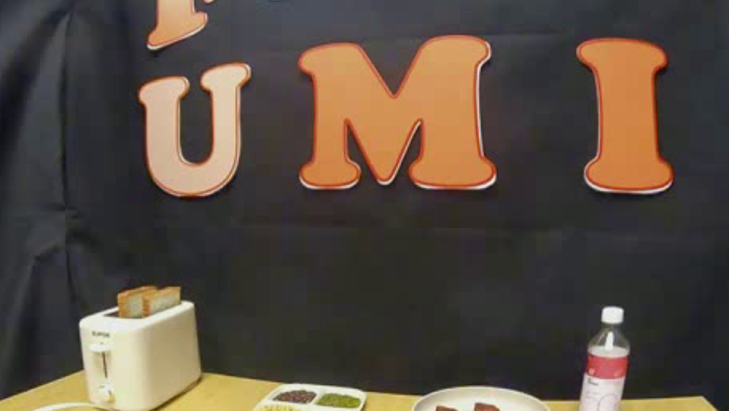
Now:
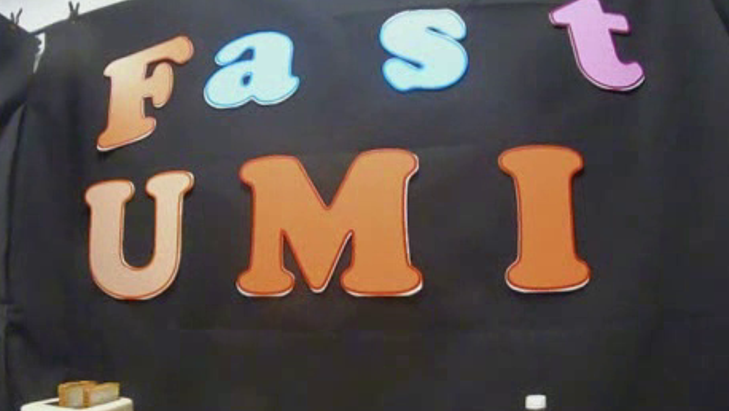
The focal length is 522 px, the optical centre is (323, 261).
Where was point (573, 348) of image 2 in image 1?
[654, 253]
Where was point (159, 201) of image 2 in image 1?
[216, 95]
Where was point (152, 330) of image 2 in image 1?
[212, 227]
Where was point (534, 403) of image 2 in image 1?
[610, 317]
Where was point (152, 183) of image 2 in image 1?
[207, 78]
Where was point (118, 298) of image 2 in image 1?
[177, 196]
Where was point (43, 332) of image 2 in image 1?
[104, 235]
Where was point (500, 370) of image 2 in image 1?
[577, 272]
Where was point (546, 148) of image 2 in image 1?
[628, 43]
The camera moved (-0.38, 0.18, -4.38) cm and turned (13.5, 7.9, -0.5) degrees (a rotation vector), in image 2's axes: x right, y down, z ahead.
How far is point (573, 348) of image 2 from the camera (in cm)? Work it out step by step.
Match in image 1: (654, 253)
Lens distortion: too large to triangulate
Depth by eye: about 81.2 cm
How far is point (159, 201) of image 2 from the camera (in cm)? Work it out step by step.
Match in image 1: (216, 95)
Lens distortion: too large to triangulate
Depth by eye: about 104.3 cm
